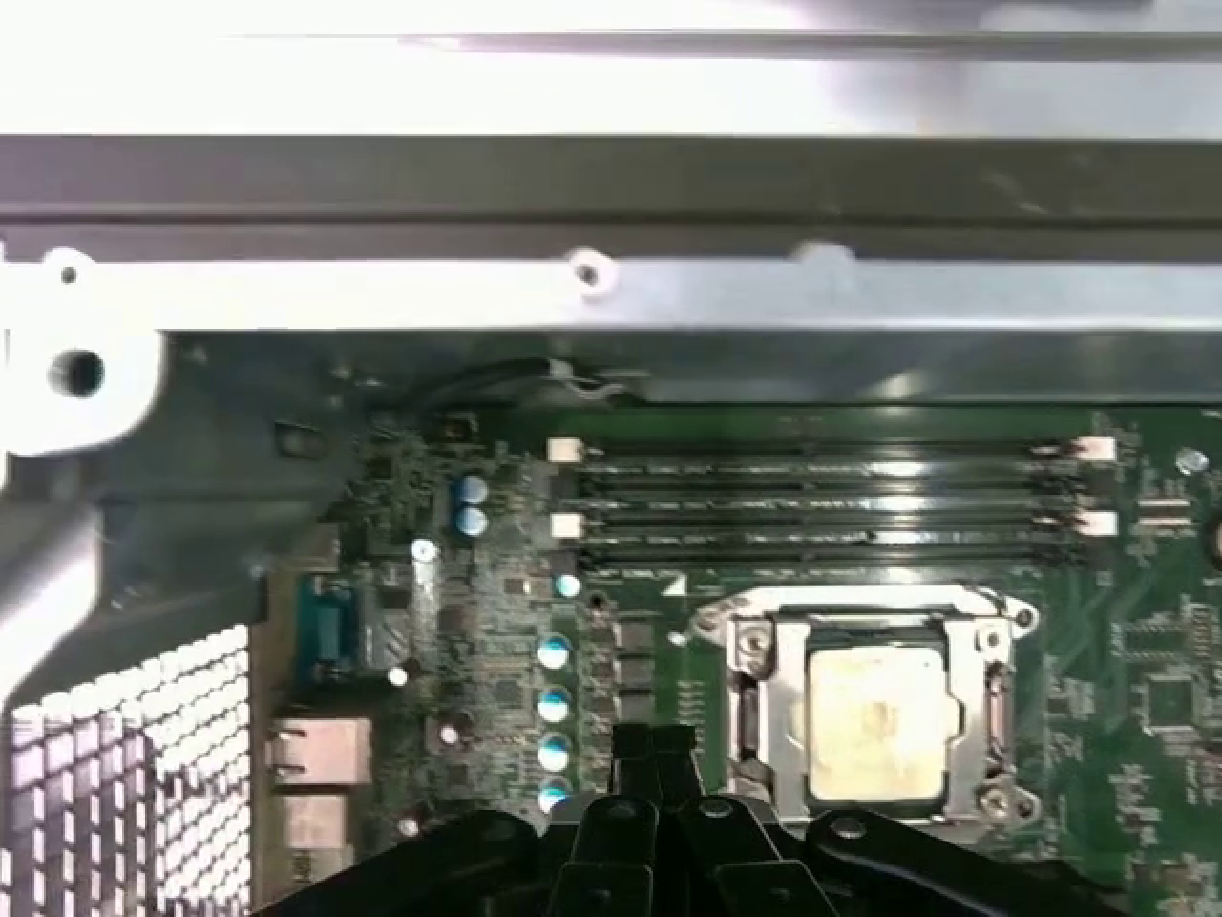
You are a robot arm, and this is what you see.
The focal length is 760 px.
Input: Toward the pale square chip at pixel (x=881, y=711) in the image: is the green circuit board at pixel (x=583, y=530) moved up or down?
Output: down
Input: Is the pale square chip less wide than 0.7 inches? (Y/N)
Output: N
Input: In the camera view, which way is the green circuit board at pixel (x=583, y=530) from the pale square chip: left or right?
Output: left
